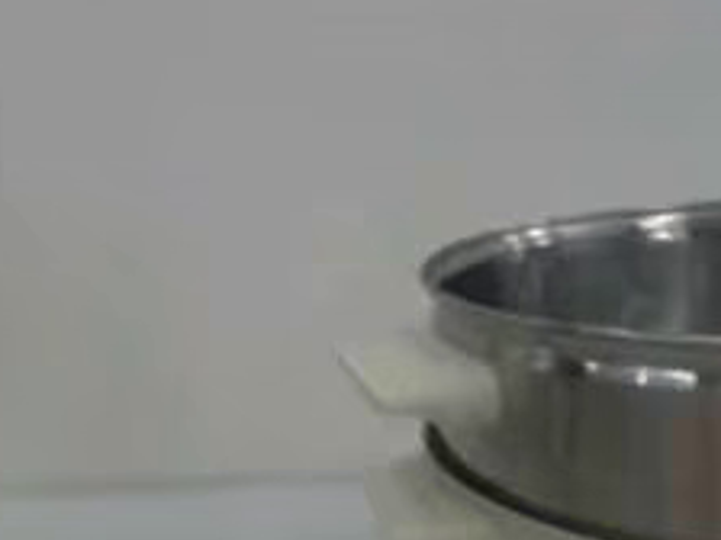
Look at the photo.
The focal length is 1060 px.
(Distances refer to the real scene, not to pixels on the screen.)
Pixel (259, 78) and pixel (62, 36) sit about 5.6 inches from each other.
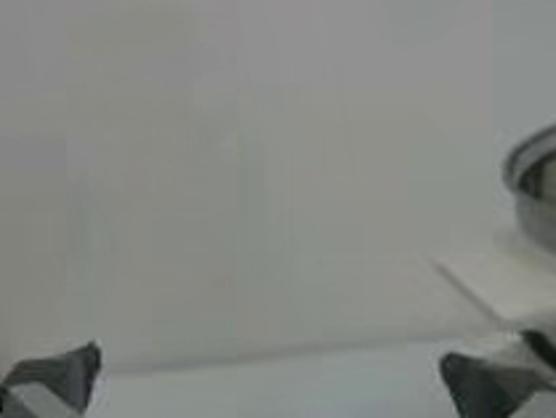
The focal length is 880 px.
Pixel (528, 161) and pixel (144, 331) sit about 16.6 inches from each other.
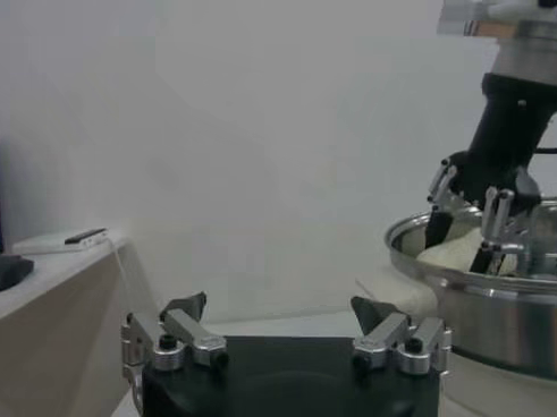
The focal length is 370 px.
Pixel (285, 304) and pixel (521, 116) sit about 21.3 inches from each other.
